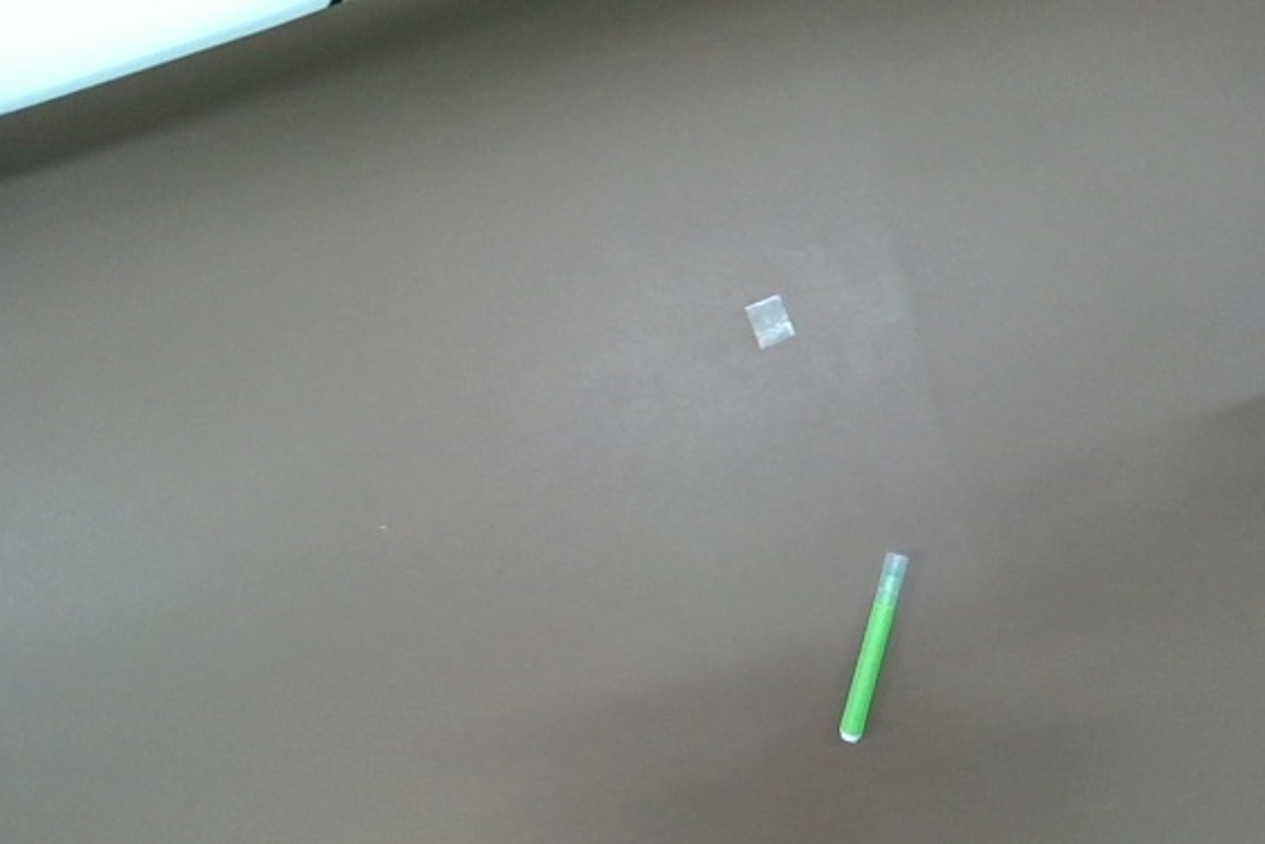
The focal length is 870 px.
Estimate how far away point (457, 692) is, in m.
0.61
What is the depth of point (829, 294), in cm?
57.2
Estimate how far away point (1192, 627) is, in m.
0.57
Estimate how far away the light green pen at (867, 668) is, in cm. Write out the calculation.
Actual size: about 13.2 cm
Edges: (848, 742), (898, 554)
Size in pixels = sqrt((898 - 848)^2 + (742 - 554)^2) = 195 px
Distance = focal length * actual size / size in pixels = 870 * 13.2 / 195 = 58.9 cm
